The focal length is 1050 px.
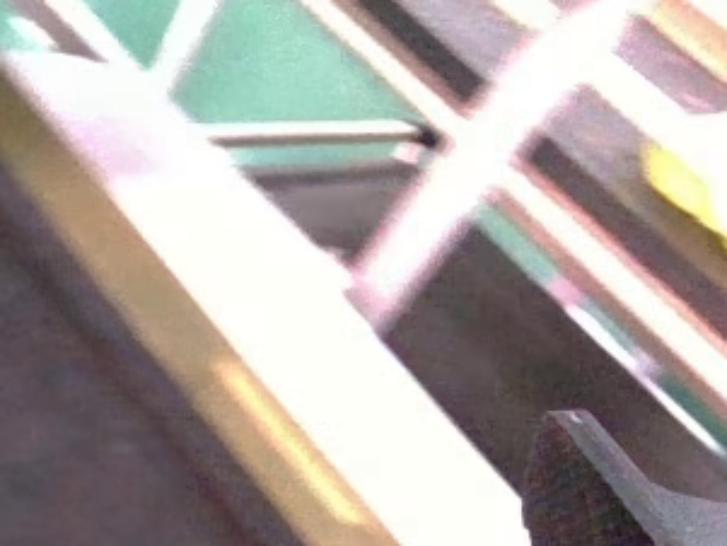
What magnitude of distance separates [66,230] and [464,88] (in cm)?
71.3

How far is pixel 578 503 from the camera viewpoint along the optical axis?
0.488ft

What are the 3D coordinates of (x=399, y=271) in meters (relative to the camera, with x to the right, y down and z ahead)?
(0.020, 0.000, 0.711)

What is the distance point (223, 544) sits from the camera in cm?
35.1

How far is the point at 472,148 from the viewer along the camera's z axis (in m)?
0.68

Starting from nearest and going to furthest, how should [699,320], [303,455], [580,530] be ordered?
[580,530] → [303,455] → [699,320]

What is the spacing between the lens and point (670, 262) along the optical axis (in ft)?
3.00

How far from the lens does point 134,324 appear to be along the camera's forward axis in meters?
0.40

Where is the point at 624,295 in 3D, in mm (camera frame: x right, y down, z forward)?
(212, 23, 955)

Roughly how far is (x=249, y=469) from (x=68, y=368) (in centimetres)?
7.6

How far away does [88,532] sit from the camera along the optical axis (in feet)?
1.04

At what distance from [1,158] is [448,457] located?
0.24 meters

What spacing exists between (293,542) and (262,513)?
0.02 metres

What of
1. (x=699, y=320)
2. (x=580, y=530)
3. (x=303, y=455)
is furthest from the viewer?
(x=699, y=320)

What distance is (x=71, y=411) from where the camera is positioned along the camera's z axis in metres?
0.35

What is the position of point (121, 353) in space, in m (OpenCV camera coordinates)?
(-0.089, 0.029, 0.380)

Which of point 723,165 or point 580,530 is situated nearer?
point 580,530

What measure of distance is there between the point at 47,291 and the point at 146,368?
0.05 meters

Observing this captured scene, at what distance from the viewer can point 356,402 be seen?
1.601 feet

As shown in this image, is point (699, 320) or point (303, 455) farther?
point (699, 320)

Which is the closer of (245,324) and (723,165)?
(245,324)

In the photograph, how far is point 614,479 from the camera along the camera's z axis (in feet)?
0.47

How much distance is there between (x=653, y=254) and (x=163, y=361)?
2.005 feet
